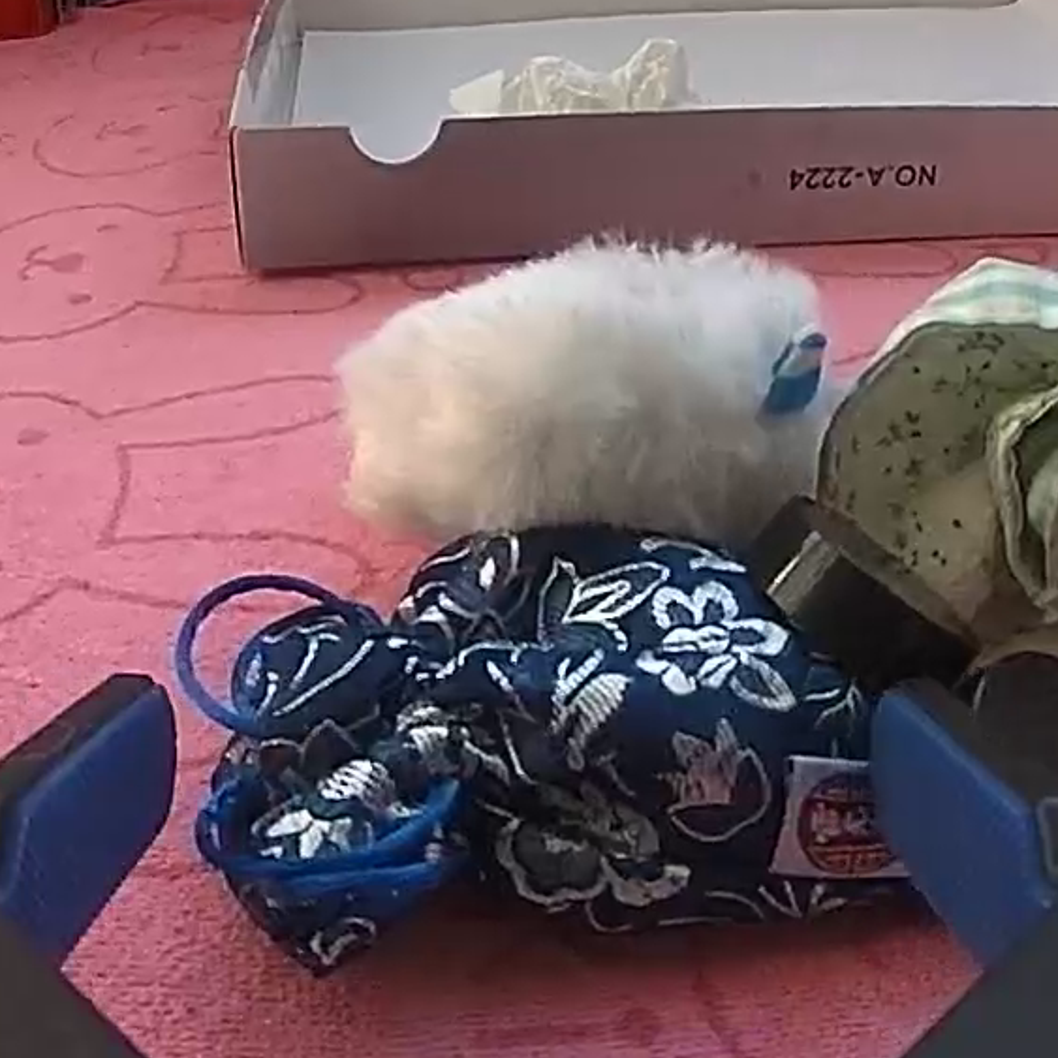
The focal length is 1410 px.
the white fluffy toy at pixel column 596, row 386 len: 6.7 centimetres
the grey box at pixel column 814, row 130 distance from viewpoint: 31.6 centimetres
